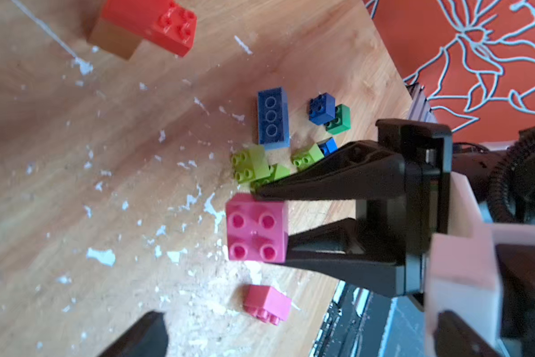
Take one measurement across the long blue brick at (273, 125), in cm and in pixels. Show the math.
Actual size ≈ 6.9 cm
Endpoints: (273, 88), (273, 149)
Size in pixels = 149 - 88 = 61 px
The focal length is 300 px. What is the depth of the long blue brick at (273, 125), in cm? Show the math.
Distance = focal length · actual size / size in pixels = 300 · 6.9 / 61 = 33.9 cm
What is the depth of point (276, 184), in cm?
17.0
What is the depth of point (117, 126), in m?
0.249
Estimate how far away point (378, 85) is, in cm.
60.2
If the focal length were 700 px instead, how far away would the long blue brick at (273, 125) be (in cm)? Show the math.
Distance = focal length · actual size / size in pixels = 700 · 6.9 / 61 = 79.2 cm
